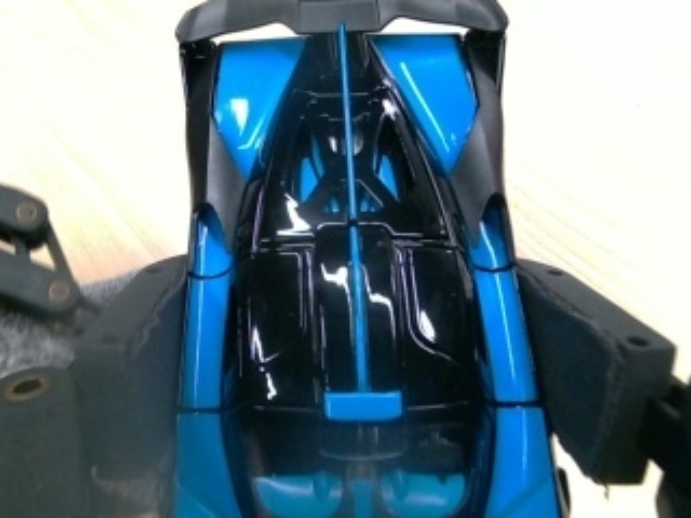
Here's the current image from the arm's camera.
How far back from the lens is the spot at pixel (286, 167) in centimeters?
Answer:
~8.6 cm
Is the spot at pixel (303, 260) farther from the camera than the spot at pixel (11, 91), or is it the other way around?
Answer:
the spot at pixel (11, 91)
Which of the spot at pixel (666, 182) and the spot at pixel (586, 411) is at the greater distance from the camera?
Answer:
the spot at pixel (666, 182)
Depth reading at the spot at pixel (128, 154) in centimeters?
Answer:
~26.7 cm
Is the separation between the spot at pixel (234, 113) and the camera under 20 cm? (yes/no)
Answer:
yes
